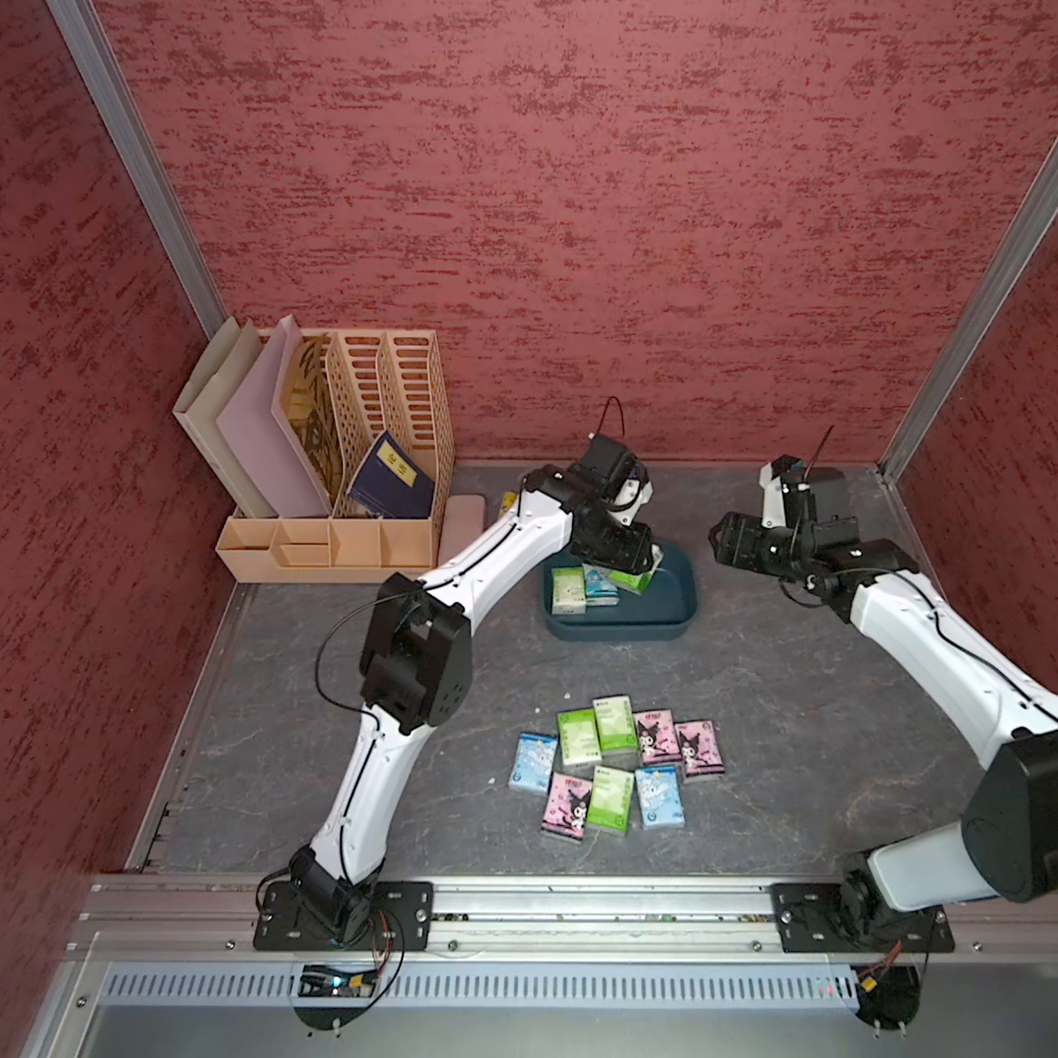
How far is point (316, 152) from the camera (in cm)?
83.5
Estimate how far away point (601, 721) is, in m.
0.887
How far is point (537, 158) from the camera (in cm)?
83.9
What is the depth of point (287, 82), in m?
0.775
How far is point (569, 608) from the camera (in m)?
1.011
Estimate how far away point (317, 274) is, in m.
0.974
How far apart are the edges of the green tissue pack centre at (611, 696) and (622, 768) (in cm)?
9.7
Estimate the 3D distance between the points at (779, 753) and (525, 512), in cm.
52.5
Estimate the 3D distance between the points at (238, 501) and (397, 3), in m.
0.696
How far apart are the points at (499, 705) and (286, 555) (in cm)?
43.3
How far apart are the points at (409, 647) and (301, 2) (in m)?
0.725
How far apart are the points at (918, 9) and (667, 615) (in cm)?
81.6
